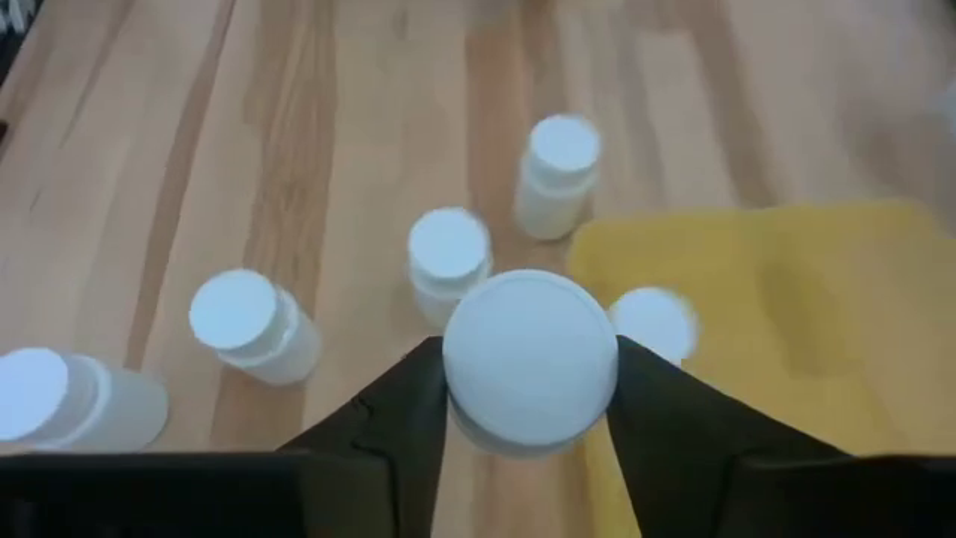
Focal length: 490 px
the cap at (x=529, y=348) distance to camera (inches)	3.8
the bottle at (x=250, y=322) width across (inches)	1.6
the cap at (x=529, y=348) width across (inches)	1.3
